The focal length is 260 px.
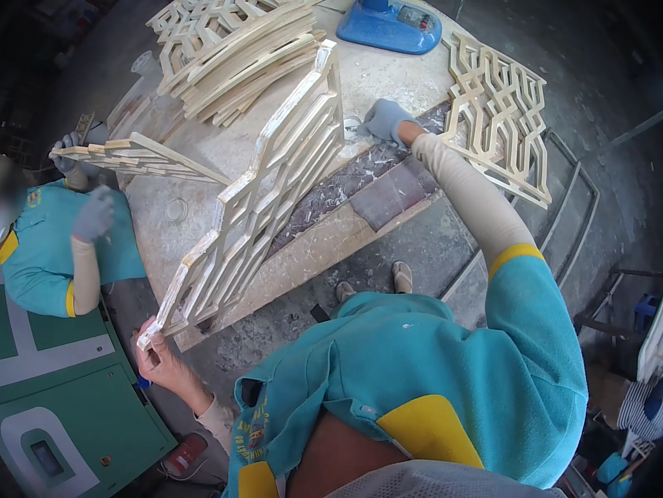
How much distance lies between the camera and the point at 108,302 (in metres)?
1.711

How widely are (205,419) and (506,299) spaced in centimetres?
42.5

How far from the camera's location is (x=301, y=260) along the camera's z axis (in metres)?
0.548

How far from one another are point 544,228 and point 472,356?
160.6 cm

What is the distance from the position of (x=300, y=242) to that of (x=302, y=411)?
405 mm

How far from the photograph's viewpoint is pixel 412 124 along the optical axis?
0.362m

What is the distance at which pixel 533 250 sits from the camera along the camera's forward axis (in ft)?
0.755

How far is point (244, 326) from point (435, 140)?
4.881ft

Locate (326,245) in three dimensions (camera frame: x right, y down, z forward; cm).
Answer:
(-1.1, -0.7, 53.9)

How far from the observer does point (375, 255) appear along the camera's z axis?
4.493 ft

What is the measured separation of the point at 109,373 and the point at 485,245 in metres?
2.240

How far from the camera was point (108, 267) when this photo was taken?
544mm

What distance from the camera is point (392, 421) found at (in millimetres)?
133

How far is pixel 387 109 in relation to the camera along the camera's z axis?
0.379 meters

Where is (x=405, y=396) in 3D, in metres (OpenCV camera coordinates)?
(0.062, 0.118, 0.174)

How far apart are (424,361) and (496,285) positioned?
125mm

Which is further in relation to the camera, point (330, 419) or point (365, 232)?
point (365, 232)

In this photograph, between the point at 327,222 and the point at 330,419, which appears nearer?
the point at 330,419

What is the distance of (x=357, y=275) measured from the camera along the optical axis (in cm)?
137.9

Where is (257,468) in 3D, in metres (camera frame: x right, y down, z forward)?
(-0.057, 0.175, 0.141)
